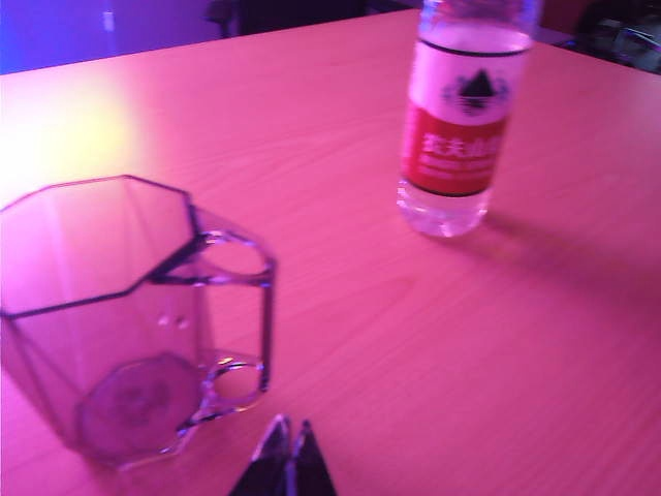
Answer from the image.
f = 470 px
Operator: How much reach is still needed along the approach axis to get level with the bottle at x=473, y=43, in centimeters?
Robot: 21.1
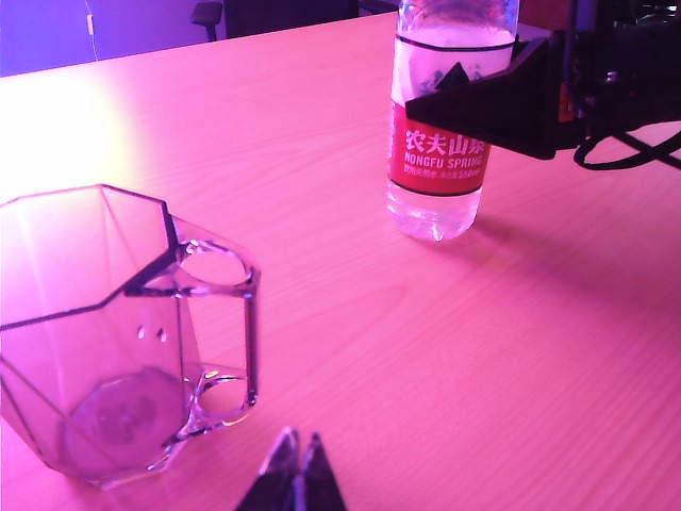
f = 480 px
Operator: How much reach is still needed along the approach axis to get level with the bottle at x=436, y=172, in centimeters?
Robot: 22.7
